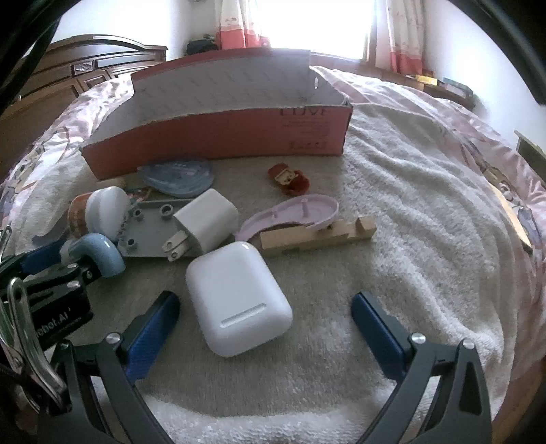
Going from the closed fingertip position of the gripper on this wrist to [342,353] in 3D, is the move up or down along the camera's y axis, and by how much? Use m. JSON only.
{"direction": "down", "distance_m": 0.023}

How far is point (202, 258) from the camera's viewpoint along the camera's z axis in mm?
101

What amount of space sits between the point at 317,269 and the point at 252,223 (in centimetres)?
5.0

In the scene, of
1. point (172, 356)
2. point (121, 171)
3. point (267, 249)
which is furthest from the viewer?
point (121, 171)

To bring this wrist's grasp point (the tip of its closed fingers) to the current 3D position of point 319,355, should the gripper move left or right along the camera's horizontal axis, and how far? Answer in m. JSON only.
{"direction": "right", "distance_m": 0.026}

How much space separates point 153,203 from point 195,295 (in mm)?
86

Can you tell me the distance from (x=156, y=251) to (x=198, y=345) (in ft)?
0.21

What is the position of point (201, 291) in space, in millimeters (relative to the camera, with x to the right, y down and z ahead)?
(-29, 27, 91)

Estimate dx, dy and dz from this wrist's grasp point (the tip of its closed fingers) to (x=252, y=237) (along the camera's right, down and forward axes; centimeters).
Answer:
(-0.8, -3.4, -0.1)

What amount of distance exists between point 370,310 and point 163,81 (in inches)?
14.20

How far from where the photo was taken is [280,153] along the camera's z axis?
178mm

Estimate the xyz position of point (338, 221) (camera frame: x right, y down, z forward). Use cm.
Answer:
(4.6, -0.8, 12.4)

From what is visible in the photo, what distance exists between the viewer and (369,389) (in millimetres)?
73

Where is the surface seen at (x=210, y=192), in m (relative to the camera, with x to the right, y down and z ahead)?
(-0.031, -0.024, 0.116)

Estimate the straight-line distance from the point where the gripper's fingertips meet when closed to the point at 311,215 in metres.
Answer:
0.06

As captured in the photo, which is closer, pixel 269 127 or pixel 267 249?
pixel 267 249

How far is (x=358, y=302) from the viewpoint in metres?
0.09

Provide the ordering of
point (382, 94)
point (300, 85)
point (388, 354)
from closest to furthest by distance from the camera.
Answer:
1. point (388, 354)
2. point (300, 85)
3. point (382, 94)

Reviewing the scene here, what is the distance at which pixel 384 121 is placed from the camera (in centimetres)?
24.9

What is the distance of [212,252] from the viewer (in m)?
0.10

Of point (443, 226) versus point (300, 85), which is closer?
point (443, 226)

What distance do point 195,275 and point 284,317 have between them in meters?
0.05

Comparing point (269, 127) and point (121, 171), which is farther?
point (121, 171)

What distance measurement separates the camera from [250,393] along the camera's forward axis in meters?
0.08

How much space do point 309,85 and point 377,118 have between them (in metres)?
0.12

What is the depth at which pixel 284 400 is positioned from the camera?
0.07m

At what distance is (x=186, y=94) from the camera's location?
25.0 cm
